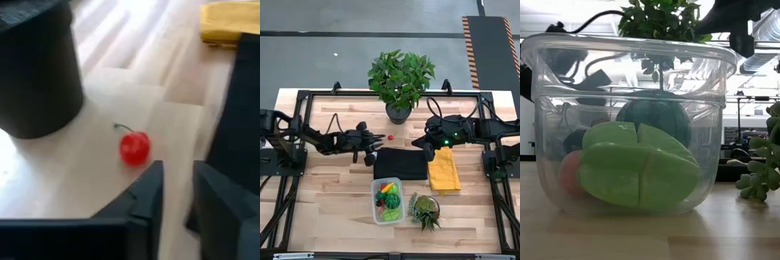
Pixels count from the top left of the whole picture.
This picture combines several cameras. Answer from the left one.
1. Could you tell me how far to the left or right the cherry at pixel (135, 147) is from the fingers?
Relative to the jaws, the side-to-side position of the cherry at pixel (135, 147) is 28 mm left.
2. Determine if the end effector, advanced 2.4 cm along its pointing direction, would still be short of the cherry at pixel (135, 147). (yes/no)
yes
